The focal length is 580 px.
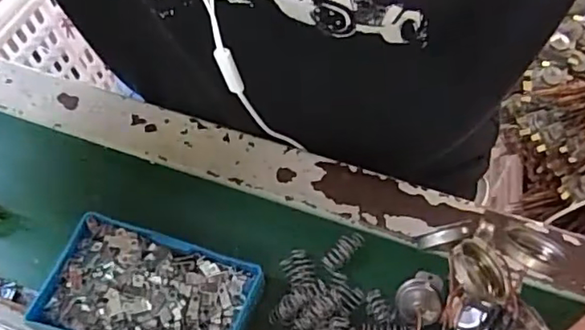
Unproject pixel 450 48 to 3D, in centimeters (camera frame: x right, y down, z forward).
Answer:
(8.3, -6.1, 29.5)

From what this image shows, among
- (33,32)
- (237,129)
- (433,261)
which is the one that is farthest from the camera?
(33,32)

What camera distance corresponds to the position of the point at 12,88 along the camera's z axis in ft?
1.383

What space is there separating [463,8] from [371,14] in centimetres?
4.4

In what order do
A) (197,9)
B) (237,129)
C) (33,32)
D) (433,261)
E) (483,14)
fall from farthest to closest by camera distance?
(33,32) → (237,129) → (433,261) → (197,9) → (483,14)

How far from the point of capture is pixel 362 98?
1.163 feet

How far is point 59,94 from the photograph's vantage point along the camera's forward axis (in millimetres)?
419

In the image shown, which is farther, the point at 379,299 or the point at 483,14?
the point at 379,299

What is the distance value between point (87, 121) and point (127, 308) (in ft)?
0.457

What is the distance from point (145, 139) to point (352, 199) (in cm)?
14.7

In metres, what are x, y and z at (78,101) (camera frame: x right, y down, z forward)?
(-0.151, -0.046, 0.415)

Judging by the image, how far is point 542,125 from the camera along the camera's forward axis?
26.39 inches

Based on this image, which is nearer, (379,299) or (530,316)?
(530,316)

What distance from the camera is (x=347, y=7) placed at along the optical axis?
0.907 feet

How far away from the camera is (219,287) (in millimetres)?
343

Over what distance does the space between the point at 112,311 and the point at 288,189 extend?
126mm

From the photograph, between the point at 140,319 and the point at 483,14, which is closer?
the point at 483,14

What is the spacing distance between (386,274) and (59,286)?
0.191 meters

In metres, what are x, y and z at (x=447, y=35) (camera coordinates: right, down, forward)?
(0.080, -0.067, 0.289)

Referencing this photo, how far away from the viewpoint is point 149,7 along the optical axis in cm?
30.7

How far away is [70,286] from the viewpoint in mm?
344

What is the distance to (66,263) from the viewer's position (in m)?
0.347

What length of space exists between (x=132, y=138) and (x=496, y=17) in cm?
25.2
